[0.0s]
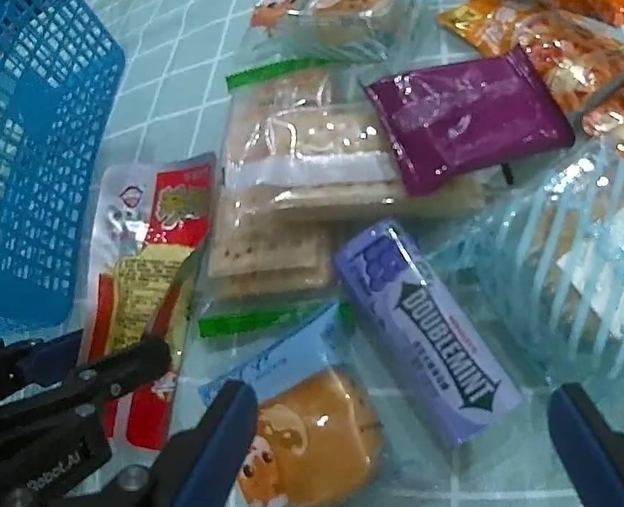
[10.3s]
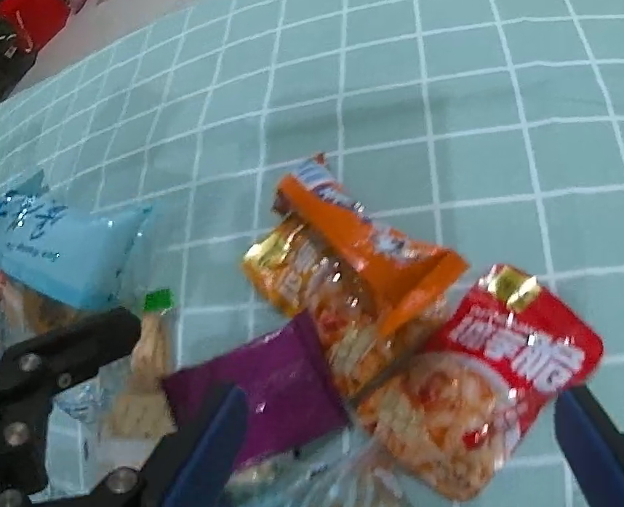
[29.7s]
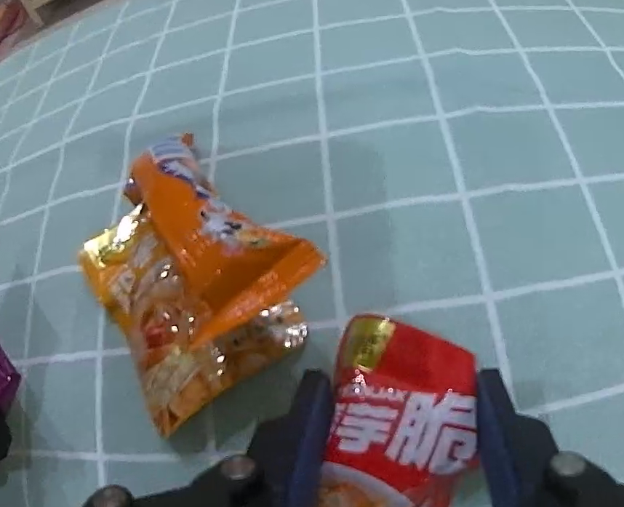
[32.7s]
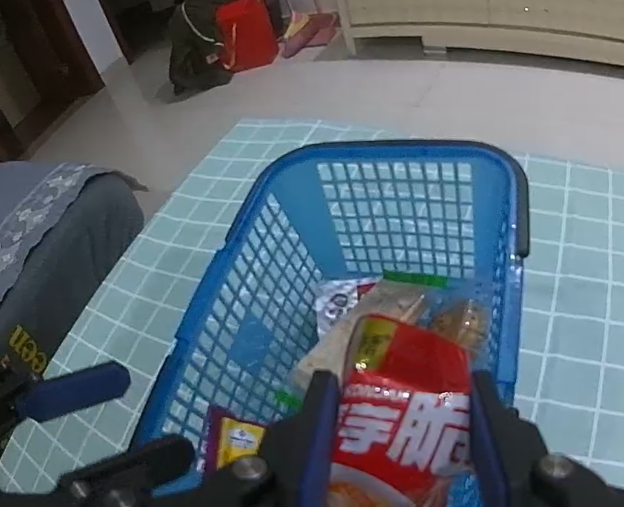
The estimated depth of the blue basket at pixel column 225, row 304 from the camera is 26.9cm.
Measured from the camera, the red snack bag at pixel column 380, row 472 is 9.7cm away.
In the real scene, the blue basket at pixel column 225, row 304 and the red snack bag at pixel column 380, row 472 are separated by 18.6cm, point to point.
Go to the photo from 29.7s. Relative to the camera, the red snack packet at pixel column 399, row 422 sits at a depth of 10.5cm.
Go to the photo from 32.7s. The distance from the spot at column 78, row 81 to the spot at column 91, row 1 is 50.7cm.
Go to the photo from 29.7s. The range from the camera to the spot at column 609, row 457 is 10.7cm.
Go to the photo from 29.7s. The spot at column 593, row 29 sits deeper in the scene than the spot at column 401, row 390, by 7.7cm.
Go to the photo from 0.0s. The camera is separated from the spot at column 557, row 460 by 12.1cm.
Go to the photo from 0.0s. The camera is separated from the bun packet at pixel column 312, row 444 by 13.8cm.
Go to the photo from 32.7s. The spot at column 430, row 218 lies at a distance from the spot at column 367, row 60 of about 142.9cm.
